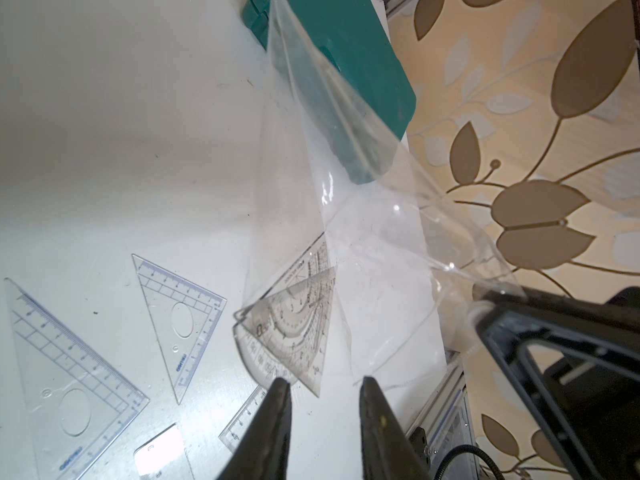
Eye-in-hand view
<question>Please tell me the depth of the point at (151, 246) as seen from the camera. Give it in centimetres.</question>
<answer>21.5 centimeters</answer>
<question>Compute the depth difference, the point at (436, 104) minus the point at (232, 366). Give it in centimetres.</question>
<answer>29.5 centimeters</answer>
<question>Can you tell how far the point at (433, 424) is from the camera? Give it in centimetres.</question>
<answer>48.6 centimeters</answer>
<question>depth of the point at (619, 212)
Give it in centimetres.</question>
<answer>39.3 centimeters</answer>
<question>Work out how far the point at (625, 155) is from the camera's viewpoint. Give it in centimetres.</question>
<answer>37.7 centimeters</answer>
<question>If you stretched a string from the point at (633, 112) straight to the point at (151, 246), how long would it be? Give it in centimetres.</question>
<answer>61.7 centimeters</answer>
